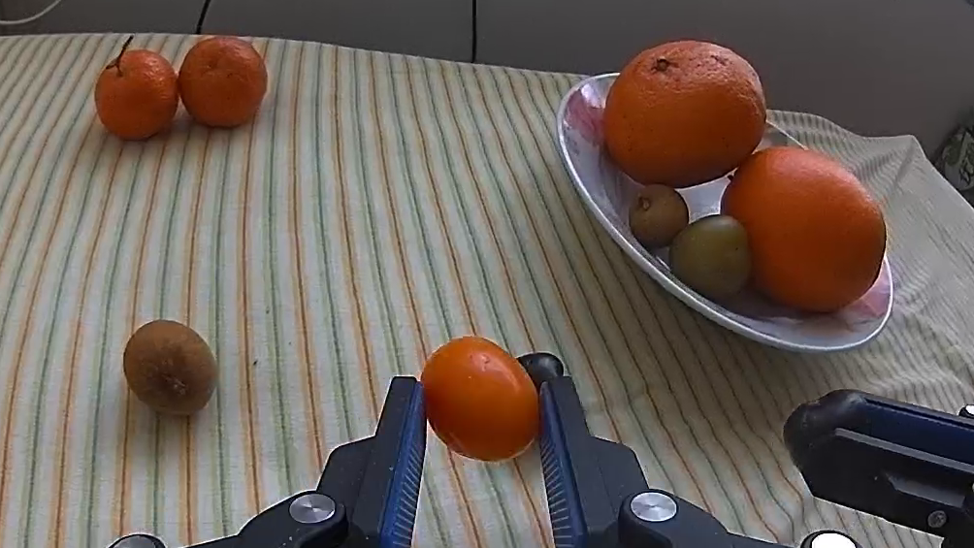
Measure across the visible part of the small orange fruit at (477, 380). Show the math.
True span ≈ 2.8 cm
Endpoints: (470, 335), (491, 461)
Span in the image = √((491 − 470)² + (461 − 335)²) = 128 px
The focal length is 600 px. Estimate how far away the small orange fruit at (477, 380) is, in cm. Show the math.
Depth = focal length × true span / span in the image = 600 × 2.8 / 128 = 13.1 cm
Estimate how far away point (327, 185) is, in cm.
22.4
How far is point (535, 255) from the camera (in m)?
0.229
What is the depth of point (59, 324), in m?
0.149
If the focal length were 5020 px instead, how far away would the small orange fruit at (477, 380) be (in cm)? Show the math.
Depth = focal length × true span / span in the image = 5020 × 2.8 / 128 = 109.8 cm
